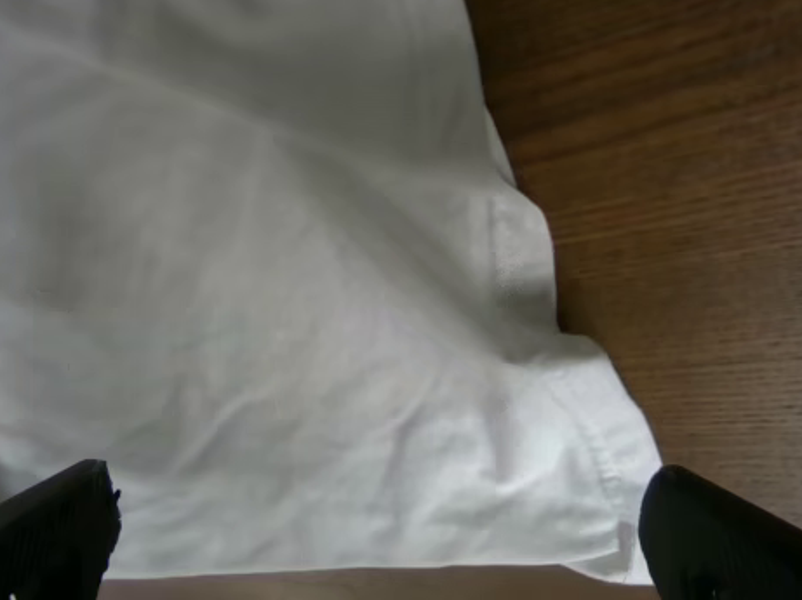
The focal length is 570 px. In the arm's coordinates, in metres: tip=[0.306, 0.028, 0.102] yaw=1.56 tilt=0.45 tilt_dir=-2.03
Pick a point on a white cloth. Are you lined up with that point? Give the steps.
White cloth: pixel (188, 242)
Going straight down, the gripper lands at: (498, 335)
Error right in the picture ~ -0.139 m
Error up in the picture ~ 0.016 m
Picture right, in the arm's axes = (cos(yaw), sin(yaw)) = (cos(1.56), sin(1.56)) = (0.011, 1.000)
Picture up, in the arm's axes = (-sin(yaw), cos(yaw)) = (-1.000, 0.011)
Move = error right * picture right + error up * picture up = -0.139 * (0.011, 1.000) + 0.016 * (-1.000, 0.011) = (-0.018, -0.139) m
New position = tip + move = (0.306, 0.028) + (-0.018, -0.139) = (0.288, -0.111) m
Length of the move = sqrt((-0.018)**2 + (-0.139)**2) = 0.140 m
Lined up (within 0.02 m)? 0.140 >= 0.02, so no
